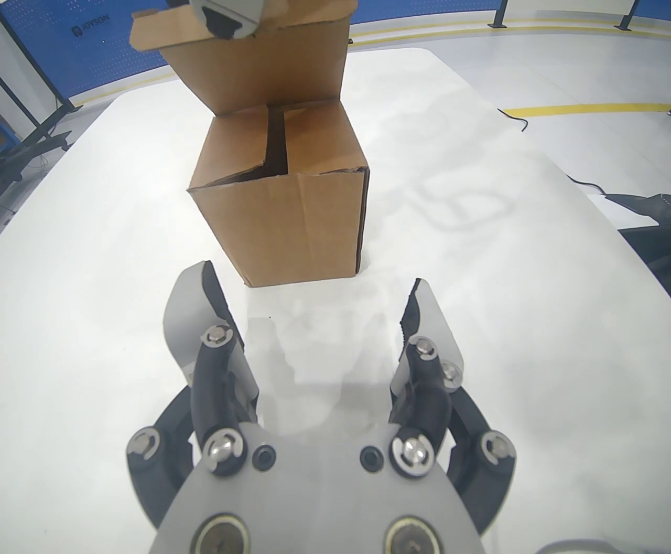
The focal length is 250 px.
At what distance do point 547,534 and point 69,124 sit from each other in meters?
3.78

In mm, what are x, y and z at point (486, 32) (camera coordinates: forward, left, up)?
(2185, -1602, 2406)

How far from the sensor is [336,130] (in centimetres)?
12.1

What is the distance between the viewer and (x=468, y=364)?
138 millimetres

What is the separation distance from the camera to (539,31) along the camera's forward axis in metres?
2.13

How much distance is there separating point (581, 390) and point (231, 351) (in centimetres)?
17.7

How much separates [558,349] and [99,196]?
0.43 meters

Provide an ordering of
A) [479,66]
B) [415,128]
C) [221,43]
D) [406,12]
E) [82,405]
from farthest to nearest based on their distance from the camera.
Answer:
[406,12]
[479,66]
[415,128]
[82,405]
[221,43]

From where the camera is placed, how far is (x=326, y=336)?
15.6cm

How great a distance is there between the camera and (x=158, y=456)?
65mm

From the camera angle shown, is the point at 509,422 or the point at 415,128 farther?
the point at 415,128

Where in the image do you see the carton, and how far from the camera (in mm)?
(283,210), 123 mm

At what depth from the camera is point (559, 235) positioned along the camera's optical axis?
7.14 inches

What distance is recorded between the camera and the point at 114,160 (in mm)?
312

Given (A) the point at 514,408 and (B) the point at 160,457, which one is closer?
(B) the point at 160,457

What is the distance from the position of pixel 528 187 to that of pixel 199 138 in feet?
1.22

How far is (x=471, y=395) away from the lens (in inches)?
5.11

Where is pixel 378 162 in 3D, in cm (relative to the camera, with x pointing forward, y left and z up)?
(25.3, -5.8, 12.1)
